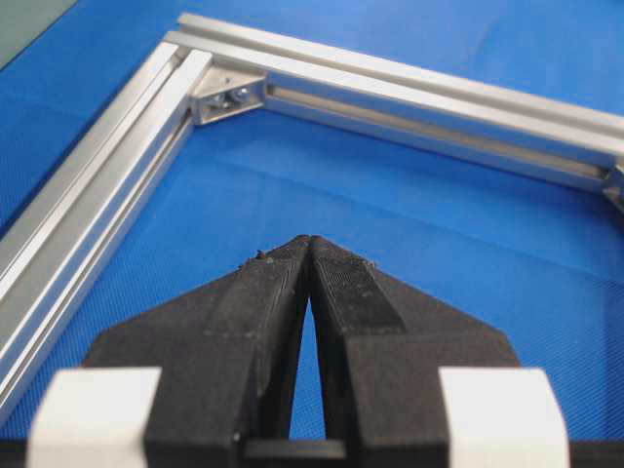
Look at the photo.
### How far from the camera would you say the surface at (365, 392) is?
About 0.07 m

### Please determine how far apart the surface at (276, 148) and the surface at (236, 207) are.
About 0.04 m

### Report the depth value at the surface at (173, 227).
About 0.27 m

### Which is closest to the camera between the surface at (189, 355) and the surface at (276, 148)?
The surface at (189, 355)

### Estimate the true distance between the surface at (337, 317) and the surface at (173, 227).
About 0.20 m

### Which sits closer to the camera, the surface at (236, 207) or the surface at (337, 317), in this frame?
The surface at (337, 317)

### Tell me the distance from the viewpoint to the surface at (368, 143).
About 0.32 m

### how far the surface at (365, 392) from the surface at (189, 355)
About 0.02 m

